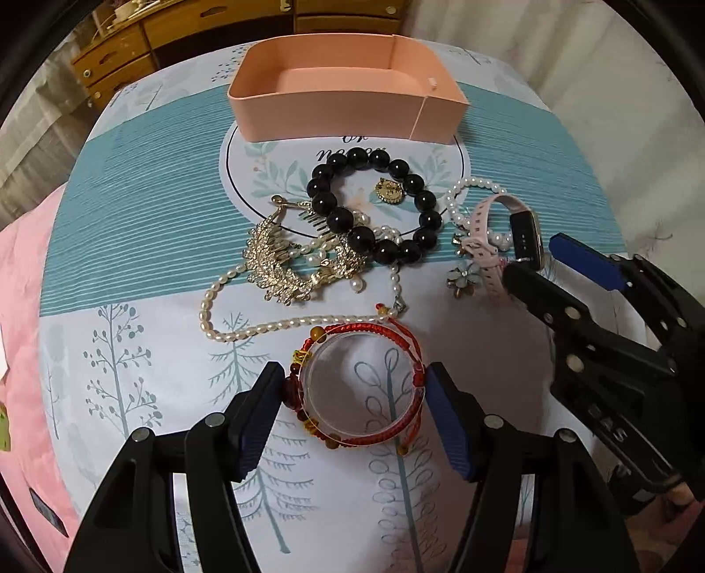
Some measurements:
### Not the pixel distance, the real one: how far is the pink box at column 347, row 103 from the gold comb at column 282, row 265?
12.2 centimeters

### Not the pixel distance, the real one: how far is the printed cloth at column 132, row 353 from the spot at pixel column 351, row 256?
15.9 centimeters

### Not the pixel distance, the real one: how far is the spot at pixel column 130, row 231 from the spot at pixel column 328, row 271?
16.4 centimeters

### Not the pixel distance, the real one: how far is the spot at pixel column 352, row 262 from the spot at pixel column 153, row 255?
14.1 centimeters

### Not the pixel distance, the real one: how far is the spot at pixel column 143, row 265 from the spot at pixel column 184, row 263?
3.8 centimeters

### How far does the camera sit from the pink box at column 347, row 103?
15.3 centimeters

